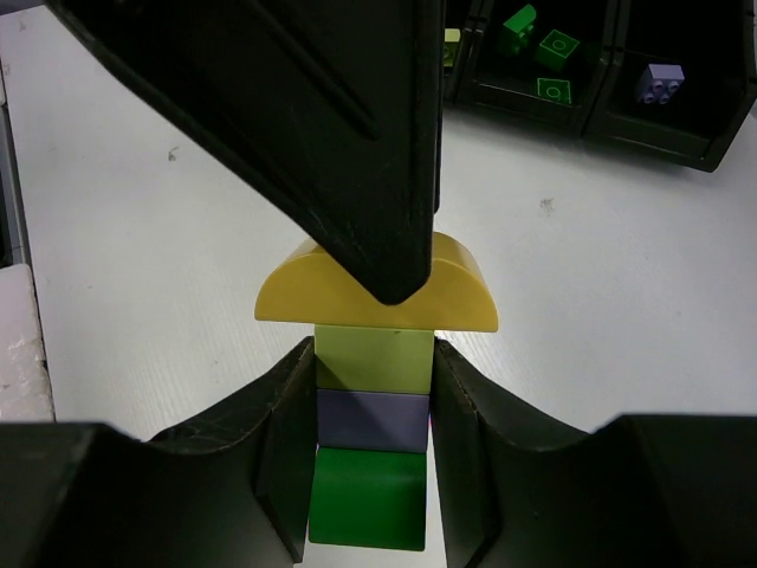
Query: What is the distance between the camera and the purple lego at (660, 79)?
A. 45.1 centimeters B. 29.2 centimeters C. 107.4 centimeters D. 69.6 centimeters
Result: A. 45.1 centimeters
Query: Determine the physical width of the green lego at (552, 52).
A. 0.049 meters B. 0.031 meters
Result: B. 0.031 meters
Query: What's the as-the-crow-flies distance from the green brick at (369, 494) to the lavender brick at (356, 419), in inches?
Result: 0.8 inches
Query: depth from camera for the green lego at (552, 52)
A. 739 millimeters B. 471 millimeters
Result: B. 471 millimeters
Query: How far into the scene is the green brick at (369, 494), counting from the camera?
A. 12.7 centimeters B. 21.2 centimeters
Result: A. 12.7 centimeters
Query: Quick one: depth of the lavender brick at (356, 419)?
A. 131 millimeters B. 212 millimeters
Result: A. 131 millimeters
